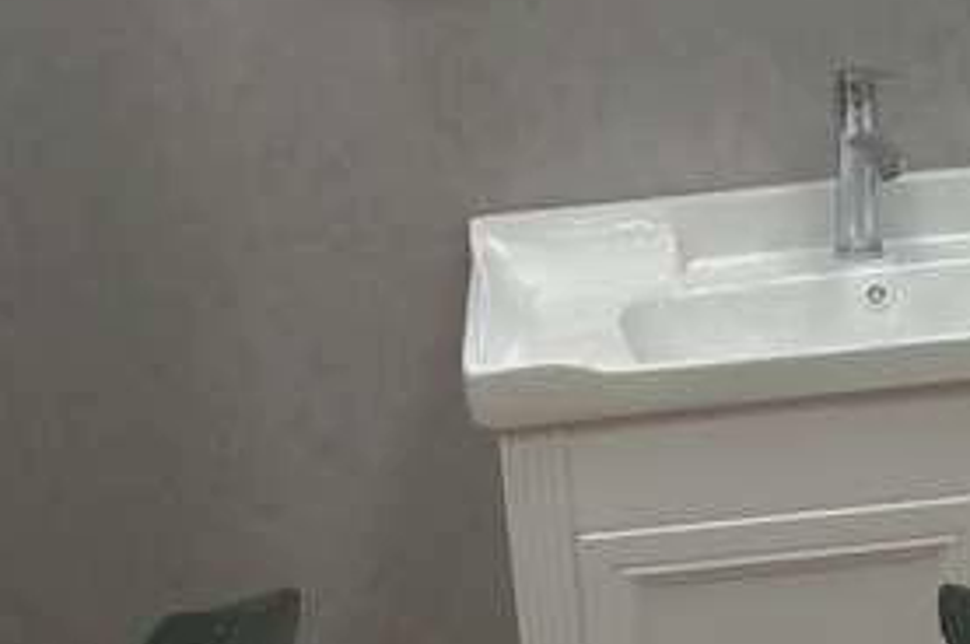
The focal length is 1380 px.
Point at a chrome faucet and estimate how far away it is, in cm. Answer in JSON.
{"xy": [870, 159], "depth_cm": 130.8}
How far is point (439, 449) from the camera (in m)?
1.455
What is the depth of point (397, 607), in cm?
149.7
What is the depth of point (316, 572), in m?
1.481
